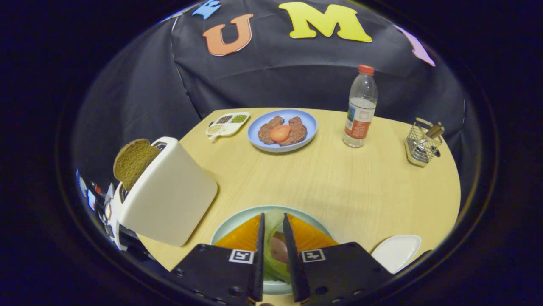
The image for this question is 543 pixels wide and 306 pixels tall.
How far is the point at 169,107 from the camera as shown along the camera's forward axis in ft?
2.071

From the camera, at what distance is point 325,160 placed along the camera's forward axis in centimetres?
30.8

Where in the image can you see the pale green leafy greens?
[271,225]

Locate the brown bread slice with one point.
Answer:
(133,161)

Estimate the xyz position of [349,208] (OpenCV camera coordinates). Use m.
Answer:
(0.136, 0.112, 0.207)

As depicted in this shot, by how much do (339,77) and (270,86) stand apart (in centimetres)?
33.2

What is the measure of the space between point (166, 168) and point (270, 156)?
0.245 m

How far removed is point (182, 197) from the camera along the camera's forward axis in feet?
0.630

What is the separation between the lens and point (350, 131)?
11.54 inches

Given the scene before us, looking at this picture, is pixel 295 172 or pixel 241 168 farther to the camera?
pixel 241 168

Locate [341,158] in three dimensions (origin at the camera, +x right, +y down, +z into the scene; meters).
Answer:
(0.158, 0.009, 0.300)

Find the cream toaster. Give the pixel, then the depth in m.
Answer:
(169, 199), 0.166 m

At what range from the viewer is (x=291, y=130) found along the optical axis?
1.265 ft

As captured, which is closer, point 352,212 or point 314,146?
point 352,212

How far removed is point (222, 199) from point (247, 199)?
0.061 m

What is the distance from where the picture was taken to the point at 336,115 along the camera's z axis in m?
0.445

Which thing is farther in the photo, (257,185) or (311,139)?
(311,139)

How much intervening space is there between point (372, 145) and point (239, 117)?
49.1 cm

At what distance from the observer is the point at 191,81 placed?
2.048 ft

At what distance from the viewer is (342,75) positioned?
0.425 m

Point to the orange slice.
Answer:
(244,238)
